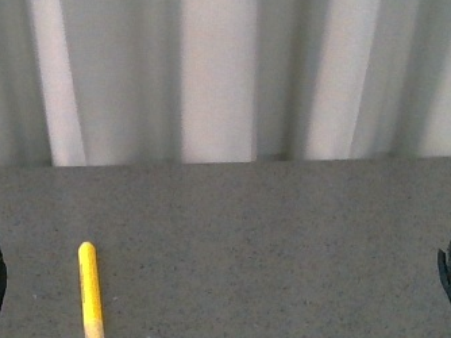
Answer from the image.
How far do the fingertips need to slide left or right to match up with the yellow pen (millimetres)? Roughly is fine.
=> Left: 78 mm
Along the direction of approach, how far does the yellow pen lie ahead of the tips (millimetres)? Roughly is fine.
=> About 255 mm
